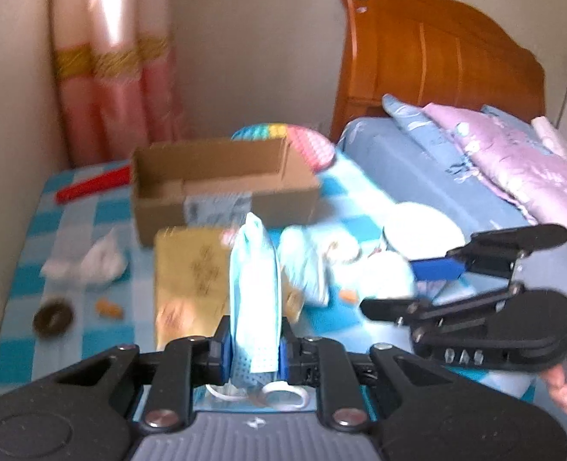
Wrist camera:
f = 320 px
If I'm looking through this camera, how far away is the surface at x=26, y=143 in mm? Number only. 357
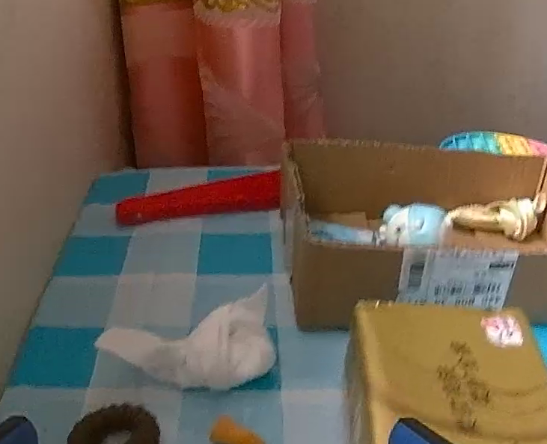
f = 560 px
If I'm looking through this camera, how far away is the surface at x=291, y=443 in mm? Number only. 266
